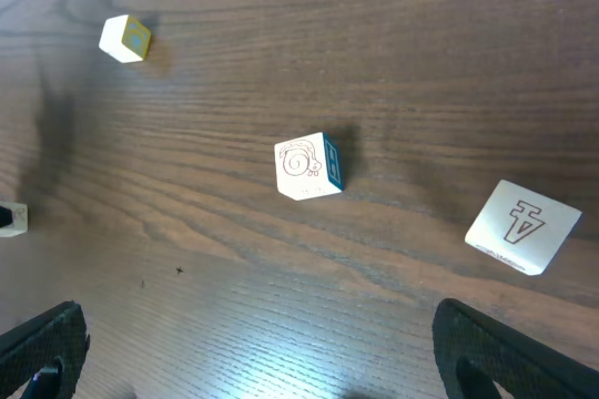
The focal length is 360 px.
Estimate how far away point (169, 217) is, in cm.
28.5
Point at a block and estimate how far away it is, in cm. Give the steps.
Position in the image: (525, 222)
Edge pixels: (503, 262), (539, 193)
Size in pixels = √((539 − 503)² + (262 − 193)²) = 78 px
Actual size ≈ 3.2 cm
Depth = focal length × actual size ÷ size in pixels = 360 × 3.2 ÷ 78 = 14.8 cm
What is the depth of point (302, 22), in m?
0.26
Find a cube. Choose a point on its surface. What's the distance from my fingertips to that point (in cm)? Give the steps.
Where the fingertips would meet: at (253, 330), depth ≈ 9.5 cm
Cube: at (125, 38), depth ≈ 32.1 cm
Forward = object depth − fingertip depth = 32.1 − 9.5 = 22.6 cm
Right of the fingertips ≈ -11.5 cm
Down from the fingertips ≈ -17.8 cm
Distance = √(forward² + right² + down²) = √(22.6² + (-11.5)² + (-17.8)²) = 31.0 cm
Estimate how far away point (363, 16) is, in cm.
23.9
